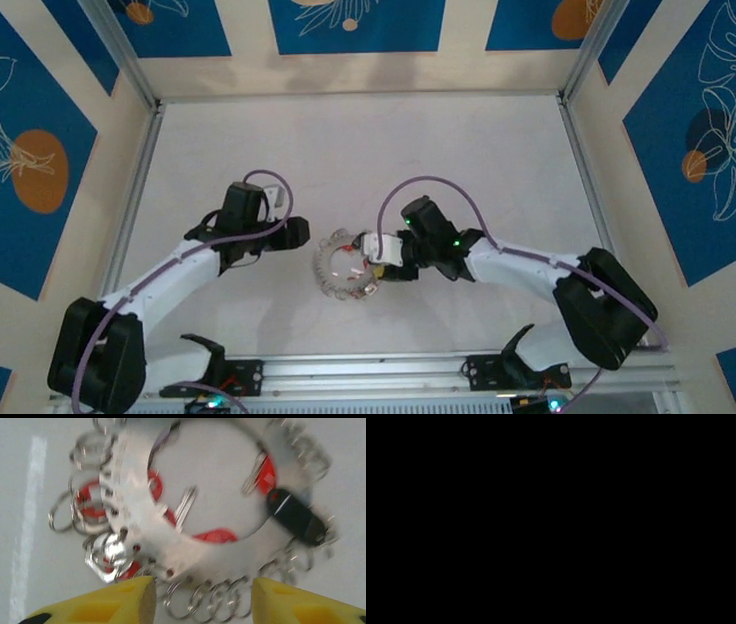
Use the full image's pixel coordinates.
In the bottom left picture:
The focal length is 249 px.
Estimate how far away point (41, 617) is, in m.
0.062
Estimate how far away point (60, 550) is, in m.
0.134
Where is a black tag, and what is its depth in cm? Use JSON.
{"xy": [296, 515], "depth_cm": 15.9}
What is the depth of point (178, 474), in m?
0.160
